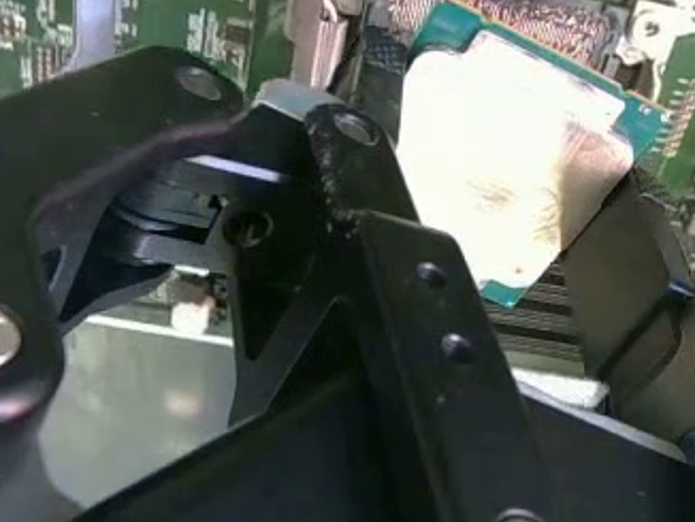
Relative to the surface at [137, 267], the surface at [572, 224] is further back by 44 millimetres.
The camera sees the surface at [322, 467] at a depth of 70 millimetres.
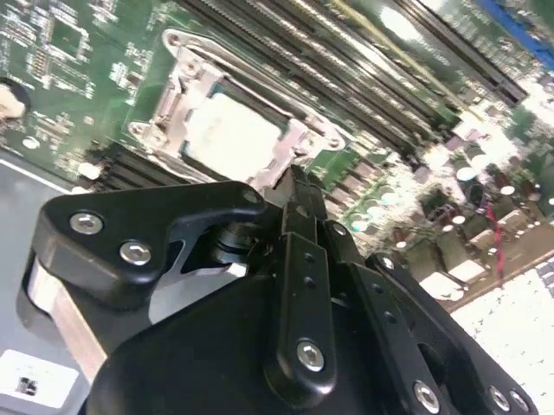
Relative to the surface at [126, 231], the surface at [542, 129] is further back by 95 millimetres.
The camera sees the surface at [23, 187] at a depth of 202 millimetres.
